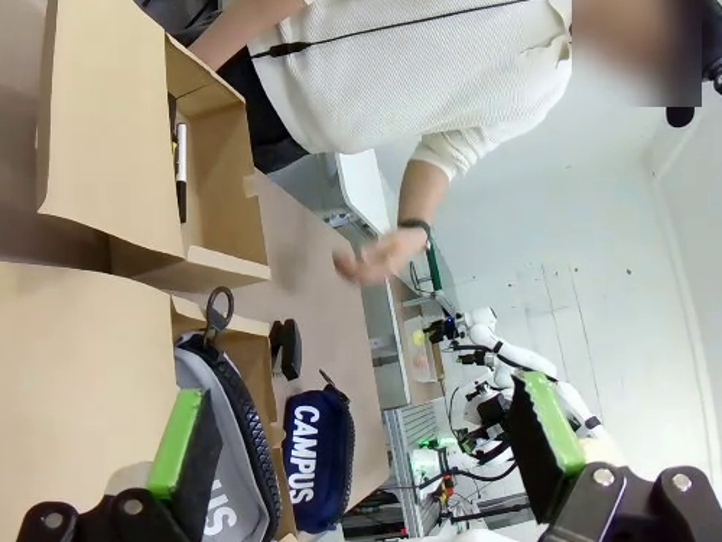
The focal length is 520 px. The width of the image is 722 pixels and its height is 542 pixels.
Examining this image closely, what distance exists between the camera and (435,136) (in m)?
0.982

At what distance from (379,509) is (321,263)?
5.998 ft

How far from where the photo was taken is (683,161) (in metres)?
2.975

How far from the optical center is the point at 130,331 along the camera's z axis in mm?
341

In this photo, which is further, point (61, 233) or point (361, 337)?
point (361, 337)

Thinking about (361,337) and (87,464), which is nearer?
(87,464)

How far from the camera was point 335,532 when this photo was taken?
1.122m

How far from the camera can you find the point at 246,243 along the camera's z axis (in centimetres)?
60.3

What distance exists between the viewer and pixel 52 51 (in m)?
0.266

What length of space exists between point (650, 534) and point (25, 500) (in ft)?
0.932

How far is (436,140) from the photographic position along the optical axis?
3.219 ft

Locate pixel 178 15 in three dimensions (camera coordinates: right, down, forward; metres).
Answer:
(-0.835, -1.180, 2.114)

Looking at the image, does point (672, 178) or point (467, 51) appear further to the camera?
point (672, 178)

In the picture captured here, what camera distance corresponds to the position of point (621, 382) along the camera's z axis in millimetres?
3288

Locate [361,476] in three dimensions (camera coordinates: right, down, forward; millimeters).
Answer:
(4, 412, 998)

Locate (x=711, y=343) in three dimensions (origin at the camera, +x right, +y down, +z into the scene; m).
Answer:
(2.299, 0.482, 2.879)

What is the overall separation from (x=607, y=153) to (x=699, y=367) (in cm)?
171.3

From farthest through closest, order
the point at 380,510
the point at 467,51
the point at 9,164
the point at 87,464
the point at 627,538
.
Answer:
the point at 380,510
the point at 467,51
the point at 9,164
the point at 87,464
the point at 627,538

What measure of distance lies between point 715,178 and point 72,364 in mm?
3275

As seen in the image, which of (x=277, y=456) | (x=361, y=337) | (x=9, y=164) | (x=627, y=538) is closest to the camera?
(x=627, y=538)

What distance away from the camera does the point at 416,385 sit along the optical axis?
2.317 metres

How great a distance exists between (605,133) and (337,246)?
9.862ft

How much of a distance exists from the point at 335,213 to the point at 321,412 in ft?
3.112
